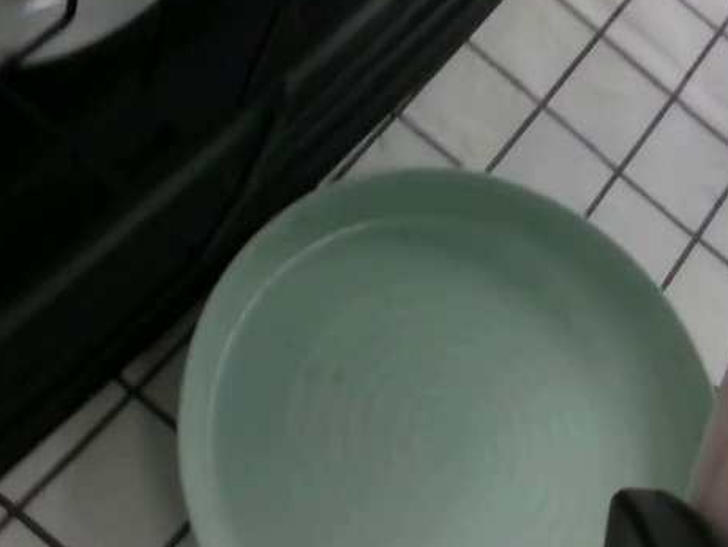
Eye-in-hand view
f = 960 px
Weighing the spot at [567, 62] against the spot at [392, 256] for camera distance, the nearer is the spot at [392, 256].
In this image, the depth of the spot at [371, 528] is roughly 0.34 m.
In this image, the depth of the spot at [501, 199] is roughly 0.40 m.
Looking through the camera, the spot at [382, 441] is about 0.36 m away.
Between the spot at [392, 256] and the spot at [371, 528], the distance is 0.11 m.
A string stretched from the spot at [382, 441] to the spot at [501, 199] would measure 0.11 m.
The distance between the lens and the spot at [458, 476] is 0.36 m.
